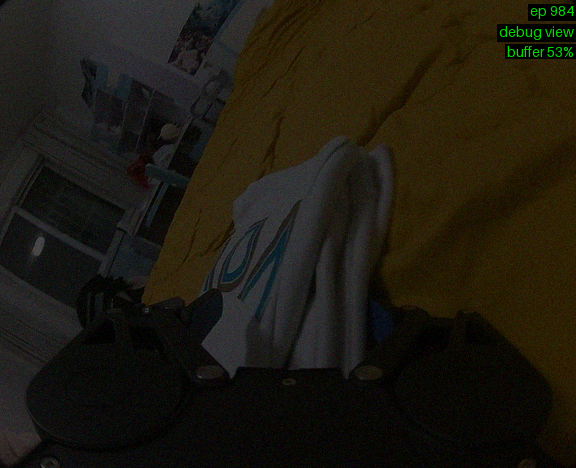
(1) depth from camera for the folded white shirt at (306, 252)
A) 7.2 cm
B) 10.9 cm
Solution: B)
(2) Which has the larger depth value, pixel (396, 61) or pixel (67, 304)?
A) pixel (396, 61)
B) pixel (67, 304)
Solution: B)
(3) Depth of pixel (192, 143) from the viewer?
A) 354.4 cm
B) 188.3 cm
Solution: B)
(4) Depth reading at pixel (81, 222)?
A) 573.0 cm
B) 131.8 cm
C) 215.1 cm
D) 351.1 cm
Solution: C)
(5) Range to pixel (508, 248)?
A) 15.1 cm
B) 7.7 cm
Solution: B)
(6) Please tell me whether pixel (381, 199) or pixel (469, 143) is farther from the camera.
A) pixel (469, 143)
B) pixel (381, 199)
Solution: B)
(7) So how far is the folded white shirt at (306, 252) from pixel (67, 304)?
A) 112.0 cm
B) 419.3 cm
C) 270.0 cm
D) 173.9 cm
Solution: C)
